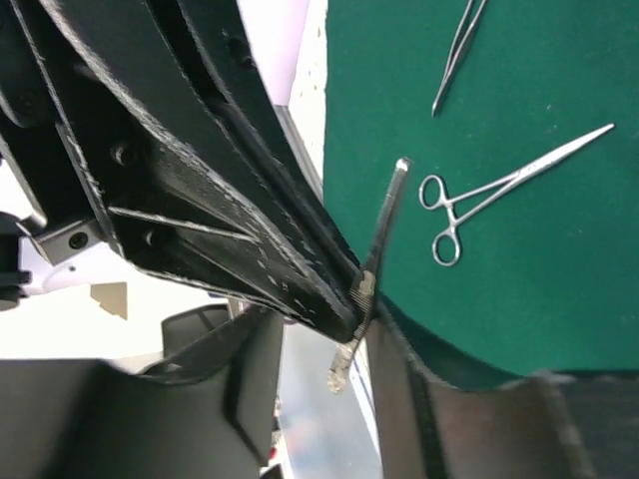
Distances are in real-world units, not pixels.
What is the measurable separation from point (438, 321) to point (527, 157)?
15.2 centimetres

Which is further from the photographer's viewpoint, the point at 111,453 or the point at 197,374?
the point at 197,374

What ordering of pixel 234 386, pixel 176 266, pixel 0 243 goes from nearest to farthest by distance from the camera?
pixel 234 386
pixel 176 266
pixel 0 243

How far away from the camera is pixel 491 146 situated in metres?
0.262

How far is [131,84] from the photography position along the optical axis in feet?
0.272

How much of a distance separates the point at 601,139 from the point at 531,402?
8.47 inches

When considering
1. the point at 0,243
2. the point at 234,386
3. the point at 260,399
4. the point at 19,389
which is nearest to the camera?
the point at 19,389

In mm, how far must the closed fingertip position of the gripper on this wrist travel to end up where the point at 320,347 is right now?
458

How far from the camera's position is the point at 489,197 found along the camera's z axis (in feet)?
0.877

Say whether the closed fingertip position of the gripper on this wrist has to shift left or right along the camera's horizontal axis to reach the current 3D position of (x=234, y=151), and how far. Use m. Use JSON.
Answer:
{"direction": "left", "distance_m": 0.021}

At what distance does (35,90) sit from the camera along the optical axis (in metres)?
0.095

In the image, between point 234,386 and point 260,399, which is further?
point 260,399

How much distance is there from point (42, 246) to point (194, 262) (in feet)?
0.151

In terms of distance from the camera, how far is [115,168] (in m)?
0.107

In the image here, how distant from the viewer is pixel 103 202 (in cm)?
10.8

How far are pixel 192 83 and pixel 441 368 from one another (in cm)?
8.5

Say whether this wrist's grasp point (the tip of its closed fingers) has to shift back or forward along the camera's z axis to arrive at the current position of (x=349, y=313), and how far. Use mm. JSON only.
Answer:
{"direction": "back", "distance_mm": 47}

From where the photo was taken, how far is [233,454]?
67mm

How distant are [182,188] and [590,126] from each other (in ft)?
0.670

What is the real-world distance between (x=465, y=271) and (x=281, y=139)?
0.229 meters

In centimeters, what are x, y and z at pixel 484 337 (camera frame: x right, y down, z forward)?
(11.4, 6.7, 28.3)

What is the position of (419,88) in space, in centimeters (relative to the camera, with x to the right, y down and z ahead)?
(7.7, -13.2, 32.7)

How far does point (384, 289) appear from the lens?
0.406m

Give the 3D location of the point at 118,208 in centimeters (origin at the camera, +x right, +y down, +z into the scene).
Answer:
(-6.0, -1.1, 11.1)

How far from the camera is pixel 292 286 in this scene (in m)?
0.105

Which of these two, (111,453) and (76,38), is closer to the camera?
(111,453)

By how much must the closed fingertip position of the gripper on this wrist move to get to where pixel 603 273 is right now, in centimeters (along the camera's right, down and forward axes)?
(14.4, -0.3, 5.2)
